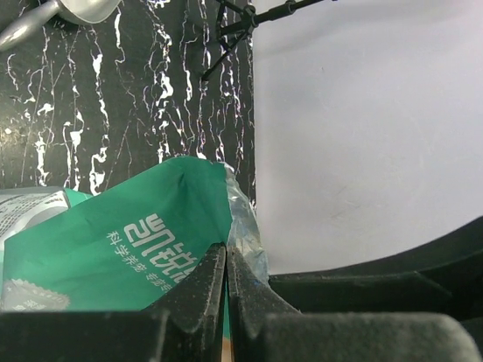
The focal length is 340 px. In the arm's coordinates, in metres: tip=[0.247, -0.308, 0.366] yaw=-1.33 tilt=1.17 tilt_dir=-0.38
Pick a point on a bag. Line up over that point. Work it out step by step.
Bag: at (122, 240)
Spot straight below the gripper: (179, 249)
Gap right in the image ≈ -0.016 m
Gap up in the image ≈ 0.004 m
Image right, in the arm's axes = (cos(yaw), sin(yaw)) = (cos(-1.33), sin(-1.33)) = (0.238, -0.971)
Image up, in the arm's axes = (-sin(yaw), cos(yaw)) = (0.971, 0.238)
Move = gap right · image right + gap up · image up = -0.016 · (0.238, -0.971) + 0.004 · (0.971, 0.238) = (0.000, 0.016) m
New position = tip + move = (0.247, -0.308) + (0.000, 0.016) = (0.247, -0.292) m
Distance to move = √(0.000² + 0.016²) = 0.016 m
Already lined up (within 0.02 m)? 0.016 < 0.02, so yes
